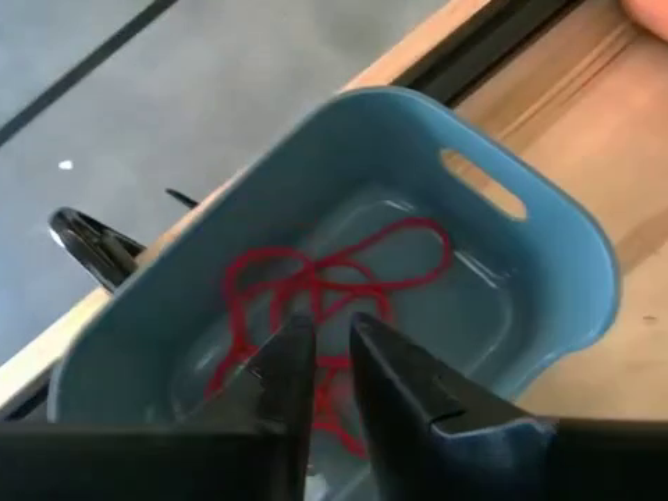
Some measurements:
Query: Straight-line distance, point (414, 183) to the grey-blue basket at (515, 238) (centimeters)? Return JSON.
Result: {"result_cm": 4.2}
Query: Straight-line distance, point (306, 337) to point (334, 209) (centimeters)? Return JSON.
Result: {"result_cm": 10.6}
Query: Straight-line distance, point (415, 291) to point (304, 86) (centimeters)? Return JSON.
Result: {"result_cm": 117.4}
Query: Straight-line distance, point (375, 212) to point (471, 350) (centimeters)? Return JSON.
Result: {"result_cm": 6.5}
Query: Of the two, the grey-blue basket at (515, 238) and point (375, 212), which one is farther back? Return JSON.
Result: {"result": "point (375, 212)"}
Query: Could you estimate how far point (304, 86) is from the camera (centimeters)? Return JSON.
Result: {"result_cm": 125.1}
